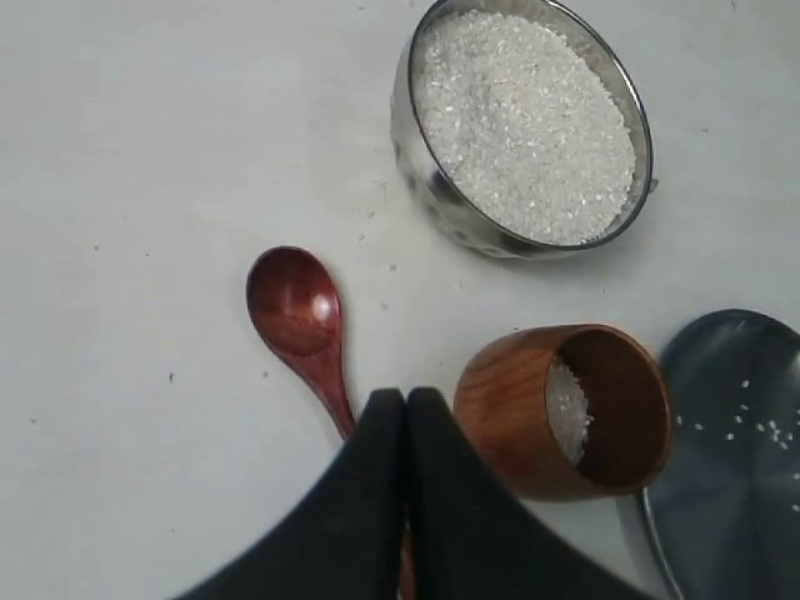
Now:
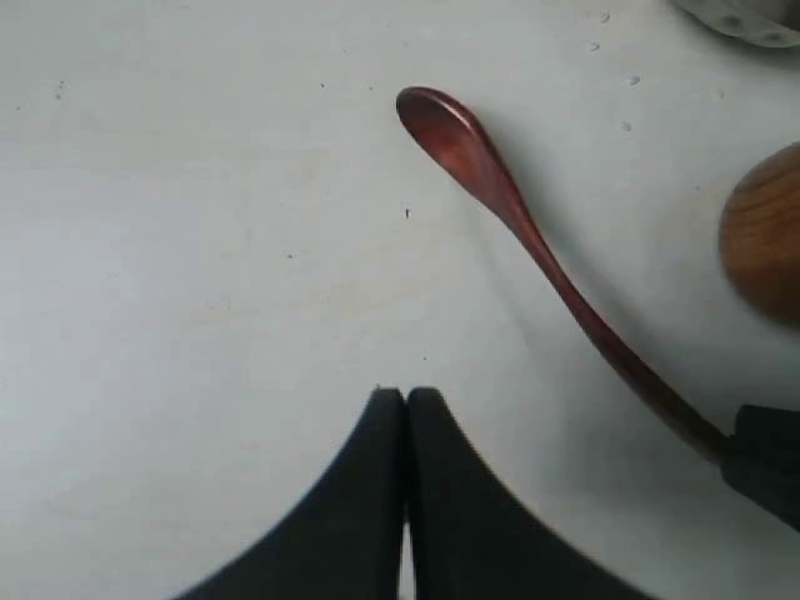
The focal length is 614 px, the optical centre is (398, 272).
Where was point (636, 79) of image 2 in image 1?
[394, 267]
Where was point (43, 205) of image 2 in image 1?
out of view
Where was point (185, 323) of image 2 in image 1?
out of view
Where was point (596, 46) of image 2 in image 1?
[363, 237]
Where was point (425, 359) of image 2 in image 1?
[176, 528]
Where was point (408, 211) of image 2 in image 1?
[172, 375]
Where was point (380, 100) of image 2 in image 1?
[159, 265]
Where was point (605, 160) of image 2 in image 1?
[365, 334]
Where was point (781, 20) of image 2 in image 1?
[494, 241]
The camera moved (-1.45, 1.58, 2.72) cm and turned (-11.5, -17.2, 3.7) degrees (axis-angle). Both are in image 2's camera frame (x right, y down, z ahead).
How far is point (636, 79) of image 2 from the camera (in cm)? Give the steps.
In image 1: (394, 267)
Lens distortion: small
Without the rotation = (394, 267) rotated by (11.5, 17.2, -3.7) degrees = (582, 132)
Disparity in x = 582 - 636 = -54 px
Pixels from centre = 582 - 398 = 184 px
Depth = (focal length · move right - pixels from centre · move ahead) / disparity = (614 · (-1.45) - 184 · 2.72) / (-54) = (-890.3 - 500.48) / (-54) = -1390.78 / (-54) = 25.8 cm
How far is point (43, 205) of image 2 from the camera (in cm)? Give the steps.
In image 1: out of view, so can't triangulate
Depth by eye ≈ 23.0 cm
